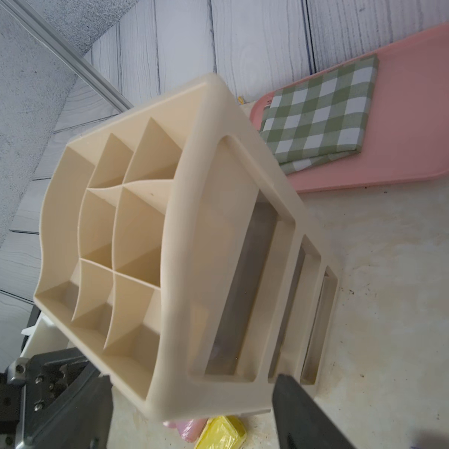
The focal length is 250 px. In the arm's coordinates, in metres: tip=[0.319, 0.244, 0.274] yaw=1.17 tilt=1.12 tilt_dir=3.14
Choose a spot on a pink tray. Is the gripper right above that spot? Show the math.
Pink tray: at (422, 116)
Spot straight below the gripper: (344, 389)
Gap right in the picture ≈ 0.159 m
Gap up in the picture ≈ 0.275 m
Picture right, in the arm's axes = (cos(yaw), sin(yaw)) = (cos(1.17), sin(1.17)) = (0.390, 0.921)
Picture up, in the arm's axes = (-sin(yaw), cos(yaw)) = (-0.921, 0.390)
Move = gap right × picture right + gap up × picture up = 0.159 × (0.390, 0.921) + 0.275 × (-0.921, 0.390) = (-0.191, 0.254) m
New position = tip + move = (0.319, 0.244) + (-0.191, 0.254) = (0.128, 0.498) m
Distance to move = √((-0.191)² + 0.254²) = 0.318 m
Lined up (within 0.02 m)? 0.318 ≥ 0.02, so no
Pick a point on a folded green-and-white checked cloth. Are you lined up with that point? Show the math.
Folded green-and-white checked cloth: at (321, 113)
Spot straight below the gripper: (344, 389)
Gap right in the picture ≈ 0.062 m (measured in the arm's xy plane; from this camera angle, the point appears left of the landing spot)
Gap up in the picture ≈ 0.349 m
Picture right, in the arm's axes = (cos(yaw), sin(yaw)) = (cos(1.17), sin(1.17)) = (0.390, 0.921)
Picture up, in the arm's axes = (-sin(yaw), cos(yaw)) = (-0.921, 0.390)
Move = gap right × picture right + gap up × picture up = 0.062 × (0.390, 0.921) + 0.349 × (-0.921, 0.390) = (-0.297, 0.193) m
New position = tip + move = (0.319, 0.244) + (-0.297, 0.193) = (0.022, 0.437) m
Distance to move = √((-0.297)² + 0.193²) = 0.354 m
Lined up (within 0.02 m)? 0.354 ≥ 0.02, so no
